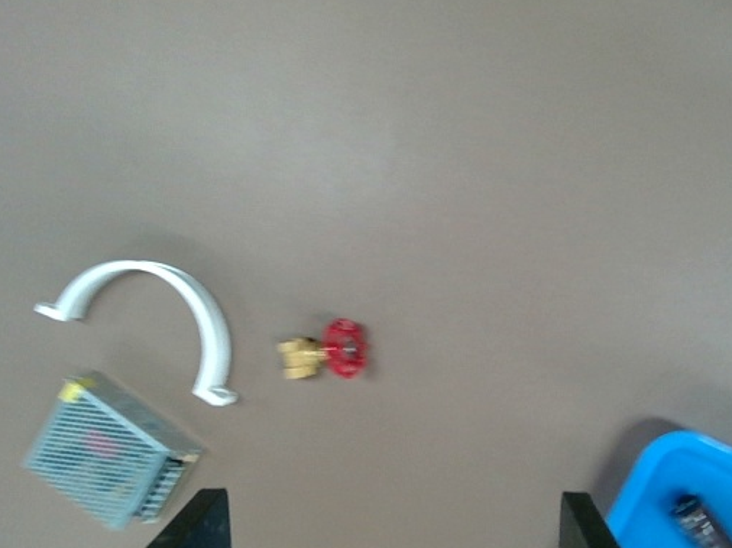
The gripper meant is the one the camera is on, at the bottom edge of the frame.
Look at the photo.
How would you describe where the white clamp located at (211, 331) is, relative to the fingers, on all three gripper axes in mm? 186 mm left, 13 mm up and 341 mm forward
How much more forward travel do the fingers need to be level with the valve located at (333, 350) in mm? 305 mm
How far must the arm move sideways so the gripper is aligned with the valve located at (333, 350) in mm? 71 mm left
